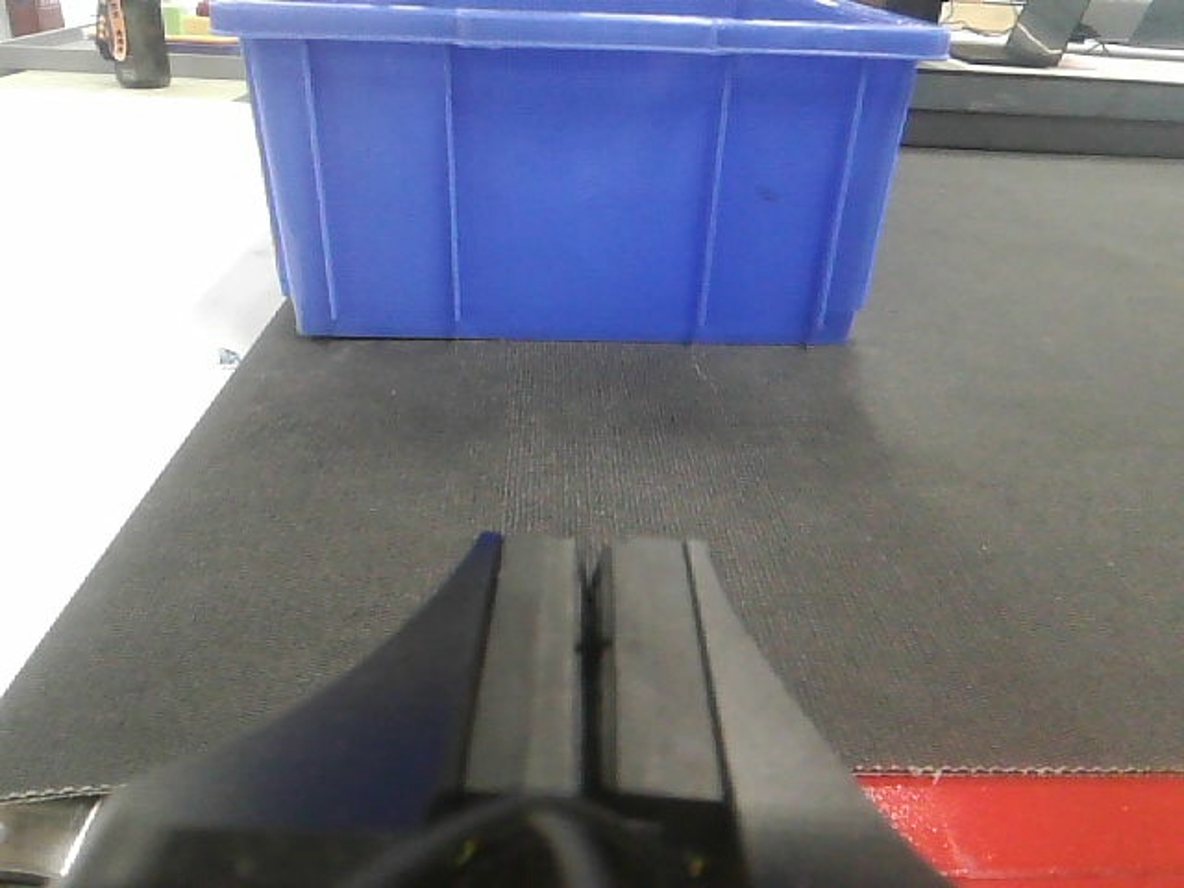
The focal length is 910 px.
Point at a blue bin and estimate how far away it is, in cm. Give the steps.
Position in the image: (574, 176)
Edges: (263, 172), (892, 172)
Span in the image = 892 - 263 = 629 px
True span ≈ 31.7 cm
Distance from the camera = focal length * true span / span in the image = 910 * 31.7 / 629 = 45.9 cm
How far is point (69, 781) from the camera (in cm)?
24.0
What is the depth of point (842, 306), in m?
0.505
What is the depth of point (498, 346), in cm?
49.1
